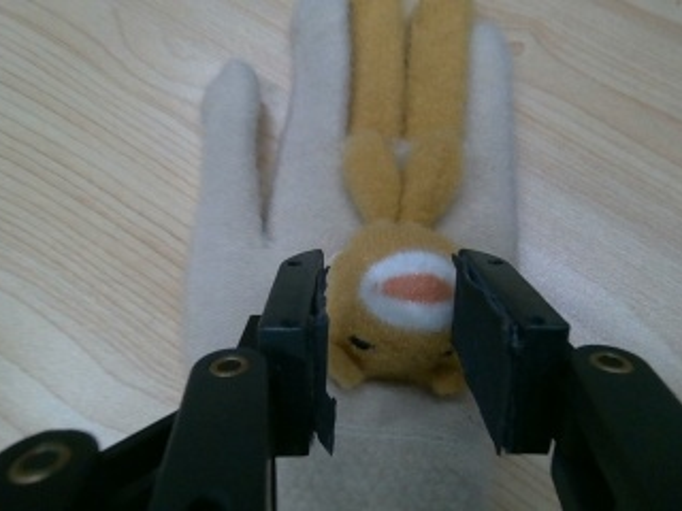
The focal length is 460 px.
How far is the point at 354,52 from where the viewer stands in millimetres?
153

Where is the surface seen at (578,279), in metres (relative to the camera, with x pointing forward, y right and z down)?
(0.139, 0.072, 0.007)

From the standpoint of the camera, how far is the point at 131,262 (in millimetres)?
148

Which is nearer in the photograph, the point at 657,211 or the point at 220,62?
the point at 657,211

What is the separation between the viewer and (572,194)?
0.147 m

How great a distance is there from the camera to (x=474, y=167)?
0.145 m

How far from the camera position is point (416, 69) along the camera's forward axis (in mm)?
152

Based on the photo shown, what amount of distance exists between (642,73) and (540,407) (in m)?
0.145

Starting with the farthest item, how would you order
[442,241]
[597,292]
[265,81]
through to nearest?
[265,81] → [597,292] → [442,241]

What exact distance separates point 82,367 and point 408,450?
9.9 centimetres

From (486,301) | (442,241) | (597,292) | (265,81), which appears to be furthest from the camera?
(265,81)

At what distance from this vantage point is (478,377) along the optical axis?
81 mm

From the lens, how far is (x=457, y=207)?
0.140 m

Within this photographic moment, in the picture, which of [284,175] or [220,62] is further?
[220,62]

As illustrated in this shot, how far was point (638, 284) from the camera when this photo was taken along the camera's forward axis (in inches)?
5.40

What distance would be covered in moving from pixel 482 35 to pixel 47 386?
17.9cm

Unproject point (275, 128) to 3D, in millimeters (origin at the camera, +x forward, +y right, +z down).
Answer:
(160, -22, -44)

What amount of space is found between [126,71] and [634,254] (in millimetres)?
184

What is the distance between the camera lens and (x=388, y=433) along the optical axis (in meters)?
0.112

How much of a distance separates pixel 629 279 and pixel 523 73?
7.9 cm

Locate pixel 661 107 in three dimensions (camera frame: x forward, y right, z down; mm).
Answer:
(154, 109, -51)

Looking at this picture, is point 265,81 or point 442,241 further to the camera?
point 265,81

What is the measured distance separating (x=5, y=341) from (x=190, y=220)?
66 millimetres
